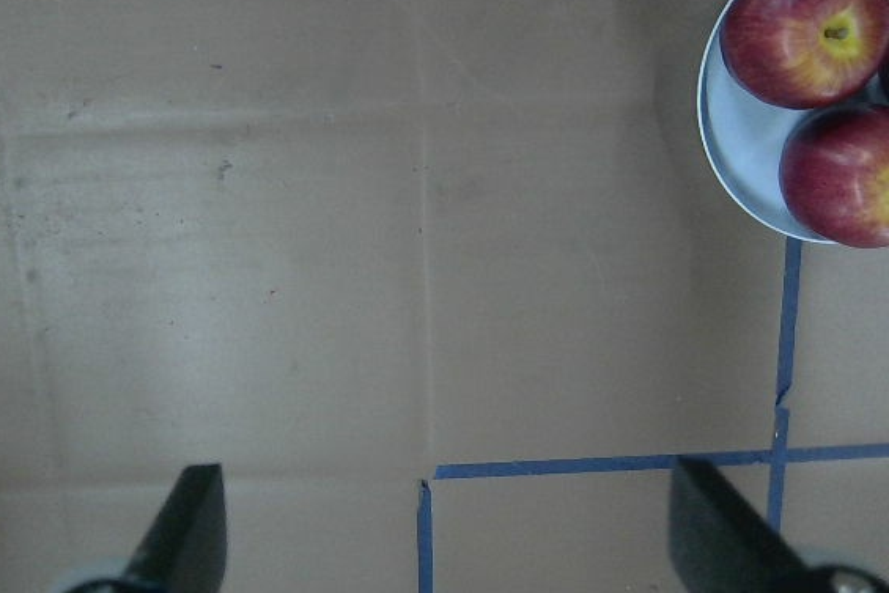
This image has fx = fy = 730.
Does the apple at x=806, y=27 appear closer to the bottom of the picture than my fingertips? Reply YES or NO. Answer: NO
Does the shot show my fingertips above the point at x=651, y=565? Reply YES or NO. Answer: YES
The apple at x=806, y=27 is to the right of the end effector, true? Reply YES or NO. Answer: YES
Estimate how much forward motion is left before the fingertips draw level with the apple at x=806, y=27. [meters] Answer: 0.222 meters
